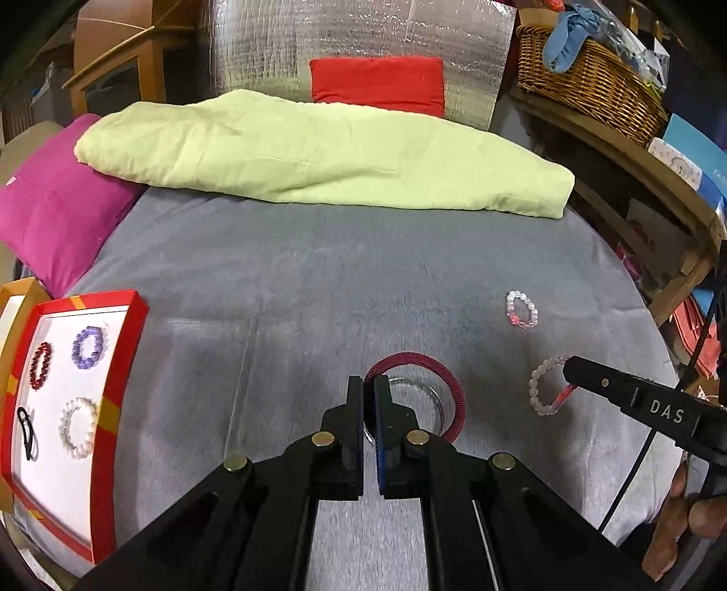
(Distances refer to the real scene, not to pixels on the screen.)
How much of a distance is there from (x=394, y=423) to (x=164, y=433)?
0.643 feet

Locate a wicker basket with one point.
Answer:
[586, 82]

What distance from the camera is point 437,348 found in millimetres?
236

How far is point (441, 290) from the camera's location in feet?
0.921

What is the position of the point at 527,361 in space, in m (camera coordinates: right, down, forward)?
(0.158, 0.047, 0.233)

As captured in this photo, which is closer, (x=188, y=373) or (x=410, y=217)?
(x=188, y=373)

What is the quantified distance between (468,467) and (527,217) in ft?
1.618

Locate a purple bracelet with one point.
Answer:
(89, 348)

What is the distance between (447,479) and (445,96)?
1.010 meters

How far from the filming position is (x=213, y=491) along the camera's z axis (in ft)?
0.177

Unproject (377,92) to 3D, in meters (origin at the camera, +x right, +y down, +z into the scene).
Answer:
(0.042, -0.646, 0.634)

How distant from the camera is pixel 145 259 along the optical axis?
28.5 centimetres

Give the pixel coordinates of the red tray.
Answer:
(114, 400)

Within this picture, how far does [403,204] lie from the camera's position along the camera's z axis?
1.241 ft

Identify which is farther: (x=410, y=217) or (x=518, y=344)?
(x=410, y=217)

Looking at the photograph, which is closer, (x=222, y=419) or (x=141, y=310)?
(x=222, y=419)

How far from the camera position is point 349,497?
2.63 inches

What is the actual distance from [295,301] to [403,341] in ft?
0.354

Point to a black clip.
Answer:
(27, 432)

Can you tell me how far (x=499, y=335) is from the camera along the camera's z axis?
0.249m

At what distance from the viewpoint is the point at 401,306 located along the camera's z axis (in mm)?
264

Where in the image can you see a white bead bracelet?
(78, 428)

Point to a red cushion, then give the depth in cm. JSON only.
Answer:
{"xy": [380, 84], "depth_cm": 62.2}
